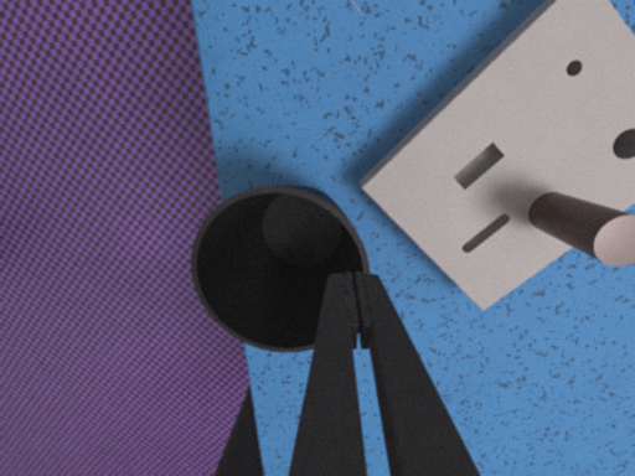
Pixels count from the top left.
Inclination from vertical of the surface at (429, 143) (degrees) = 90
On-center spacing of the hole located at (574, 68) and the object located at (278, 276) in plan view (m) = 0.14
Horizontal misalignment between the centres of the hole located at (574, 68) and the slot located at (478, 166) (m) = 0.05
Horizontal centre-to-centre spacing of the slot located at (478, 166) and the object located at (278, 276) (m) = 0.09
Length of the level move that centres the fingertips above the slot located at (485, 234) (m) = 0.06
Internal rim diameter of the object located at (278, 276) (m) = 0.07
